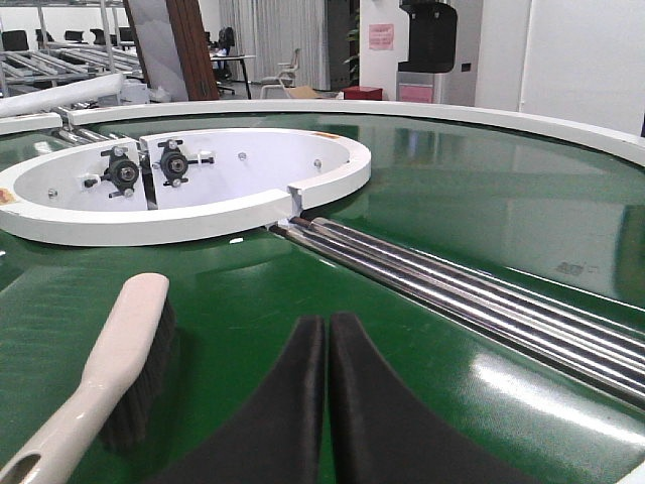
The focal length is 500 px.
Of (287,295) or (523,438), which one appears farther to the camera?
(287,295)

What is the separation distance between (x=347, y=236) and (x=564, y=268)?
25.7cm

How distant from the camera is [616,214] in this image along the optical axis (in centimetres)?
70.4

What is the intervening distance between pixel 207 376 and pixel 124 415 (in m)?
0.081

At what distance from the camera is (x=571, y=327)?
0.446 meters

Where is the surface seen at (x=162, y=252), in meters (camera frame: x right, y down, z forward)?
(-0.194, 0.035, 0.608)

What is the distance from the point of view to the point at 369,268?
0.564 metres

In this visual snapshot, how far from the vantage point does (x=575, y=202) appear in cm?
75.4

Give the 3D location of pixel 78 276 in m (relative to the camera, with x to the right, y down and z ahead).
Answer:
(-0.270, 0.059, 0.554)

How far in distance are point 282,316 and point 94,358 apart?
18.6 cm

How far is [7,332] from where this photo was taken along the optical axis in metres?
0.456

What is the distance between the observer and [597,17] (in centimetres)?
302.1

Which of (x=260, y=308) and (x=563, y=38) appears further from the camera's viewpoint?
(x=563, y=38)

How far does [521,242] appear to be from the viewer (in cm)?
62.2

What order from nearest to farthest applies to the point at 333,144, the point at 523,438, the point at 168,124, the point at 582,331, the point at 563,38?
the point at 523,438 < the point at 582,331 < the point at 333,144 < the point at 168,124 < the point at 563,38

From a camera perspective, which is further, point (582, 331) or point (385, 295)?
point (385, 295)

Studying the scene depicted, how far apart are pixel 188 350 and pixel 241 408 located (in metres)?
0.358

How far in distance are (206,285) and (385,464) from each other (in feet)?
1.579

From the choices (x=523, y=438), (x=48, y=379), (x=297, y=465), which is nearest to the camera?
(x=297, y=465)

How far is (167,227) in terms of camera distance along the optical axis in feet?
2.025

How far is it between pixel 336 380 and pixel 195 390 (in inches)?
12.20

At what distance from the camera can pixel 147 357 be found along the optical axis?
0.355m

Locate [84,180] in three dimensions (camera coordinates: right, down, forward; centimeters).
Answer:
(-46.3, -8.3, 97.6)
